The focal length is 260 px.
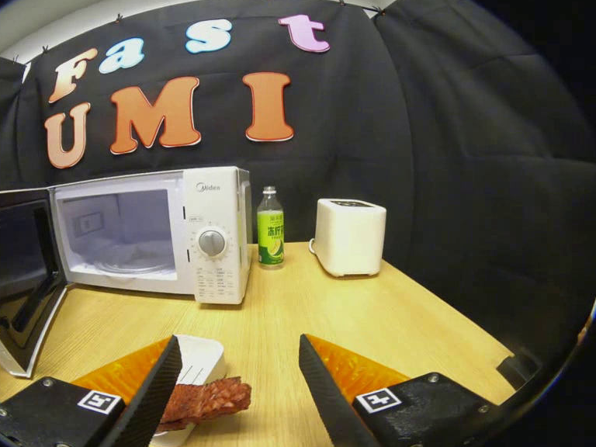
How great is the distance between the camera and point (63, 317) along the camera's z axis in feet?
0.812

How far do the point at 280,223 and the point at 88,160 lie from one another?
2.485 ft

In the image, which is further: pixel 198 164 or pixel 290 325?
pixel 198 164

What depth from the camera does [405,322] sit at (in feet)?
1.070

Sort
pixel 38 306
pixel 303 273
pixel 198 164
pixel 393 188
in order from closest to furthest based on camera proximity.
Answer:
pixel 38 306, pixel 303 273, pixel 198 164, pixel 393 188

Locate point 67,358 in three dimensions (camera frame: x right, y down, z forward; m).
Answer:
(-0.292, 0.211, 0.166)

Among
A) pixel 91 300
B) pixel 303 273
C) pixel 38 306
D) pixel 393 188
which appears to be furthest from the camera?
pixel 393 188

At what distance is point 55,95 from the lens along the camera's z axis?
0.499 m

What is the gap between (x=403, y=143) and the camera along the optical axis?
2.617ft

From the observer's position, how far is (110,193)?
12.71 inches

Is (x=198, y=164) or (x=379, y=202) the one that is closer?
(x=198, y=164)

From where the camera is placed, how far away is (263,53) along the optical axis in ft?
2.155

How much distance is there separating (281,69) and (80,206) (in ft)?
2.522

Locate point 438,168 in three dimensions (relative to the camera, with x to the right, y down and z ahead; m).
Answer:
(0.492, -0.211, 0.723)

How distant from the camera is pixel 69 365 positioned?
155 mm

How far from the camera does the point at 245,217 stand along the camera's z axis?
415 millimetres

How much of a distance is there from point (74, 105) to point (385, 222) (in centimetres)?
115.2

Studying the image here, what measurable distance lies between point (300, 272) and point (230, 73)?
734 mm

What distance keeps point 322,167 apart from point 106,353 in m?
0.779

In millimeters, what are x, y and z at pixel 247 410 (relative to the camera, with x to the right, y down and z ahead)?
(-33, 202, 167)

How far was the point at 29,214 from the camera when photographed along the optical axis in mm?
249

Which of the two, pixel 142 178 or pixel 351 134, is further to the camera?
pixel 351 134

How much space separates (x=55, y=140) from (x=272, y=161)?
2.947 feet
